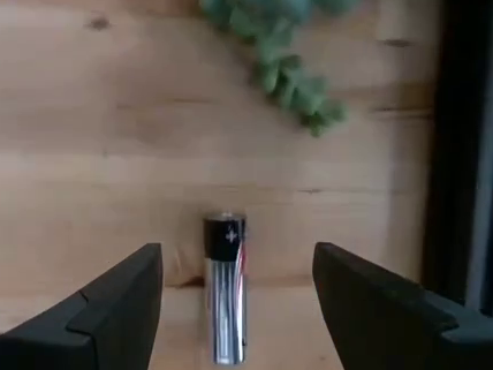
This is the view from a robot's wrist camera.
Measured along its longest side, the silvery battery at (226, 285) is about 5.4 centimeters.
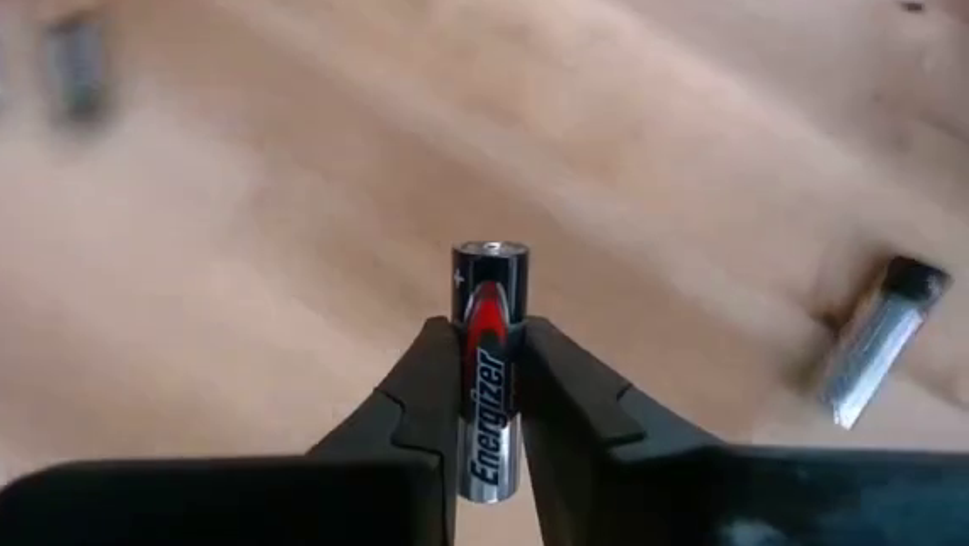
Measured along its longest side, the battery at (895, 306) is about 5.1 centimeters.
